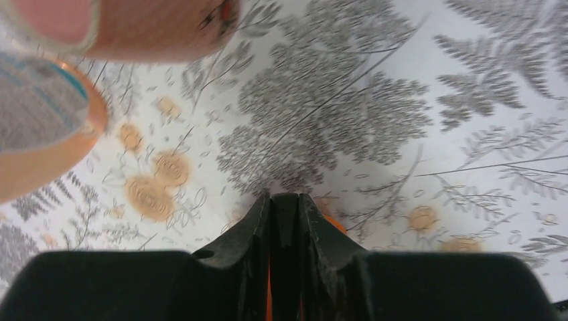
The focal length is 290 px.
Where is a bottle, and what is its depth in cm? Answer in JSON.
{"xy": [132, 30], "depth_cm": 10.5}
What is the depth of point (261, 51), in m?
0.17
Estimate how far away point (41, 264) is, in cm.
3.4
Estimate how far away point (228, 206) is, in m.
0.23
